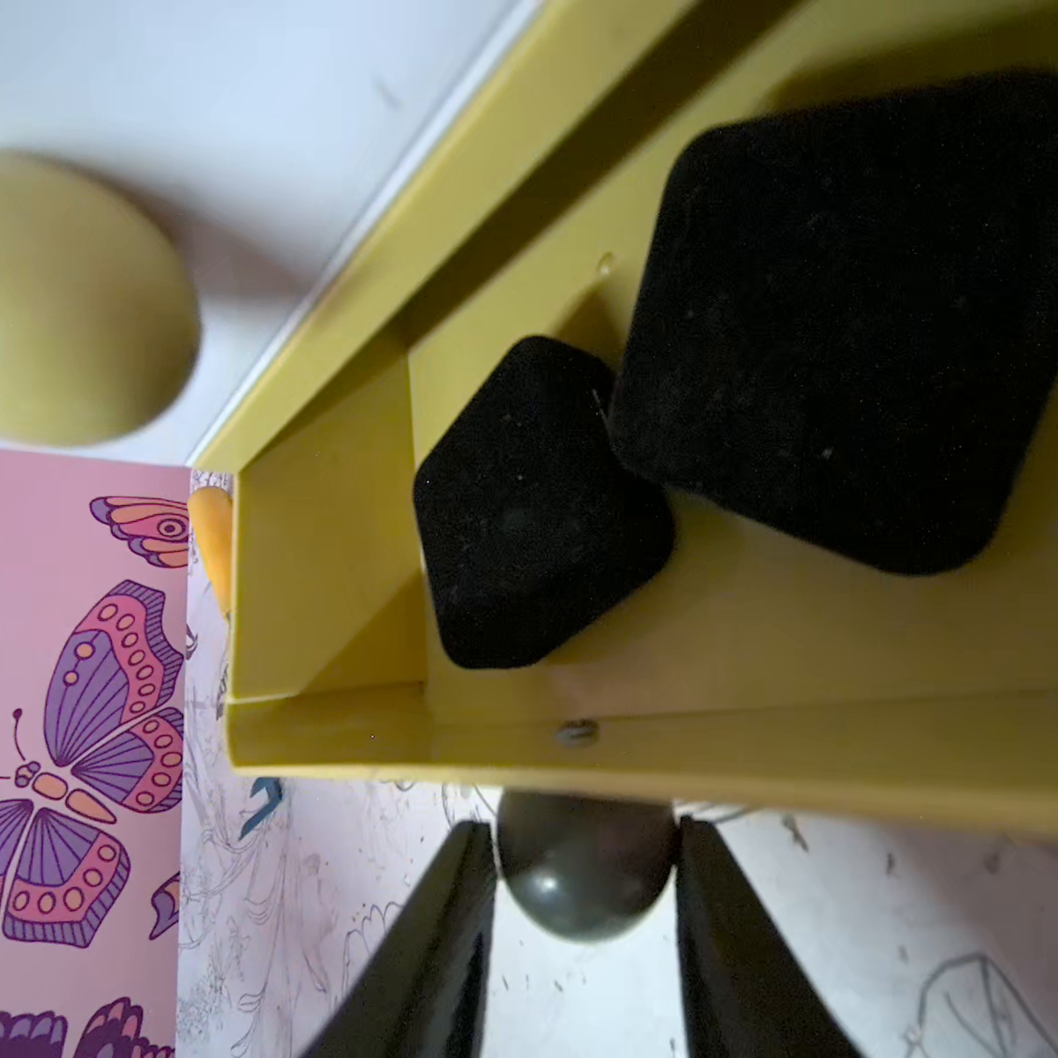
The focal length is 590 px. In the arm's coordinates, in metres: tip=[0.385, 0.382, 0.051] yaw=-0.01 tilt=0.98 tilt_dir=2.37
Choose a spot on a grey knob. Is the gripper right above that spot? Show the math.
Grey knob: at (583, 887)
Spot straight below the gripper: (587, 858)
Offset right in the image ≈ 0.008 m
Offset up in the image ≈ 0.000 m
Image right, in the arm's axes = (cos(yaw), sin(yaw)) = (cos(-0.01), sin(-0.01)) = (1.000, -0.010)
Image up, in the arm's axes = (-sin(yaw), cos(yaw)) = (0.010, 1.000)
Move = offset right · image right + offset up · image up = 0.008 · (1.000, -0.010) + 0.000 · (0.010, 1.000) = (0.008, 0.000) m
Target = tip + move = (0.385, 0.382) + (0.008, 0.000) = (0.393, 0.382) m
Length of the move = √(0.008² + 0.000²) = 0.008 m
Lined up (within 0.02 m)? 0.008 < 0.02, so yes
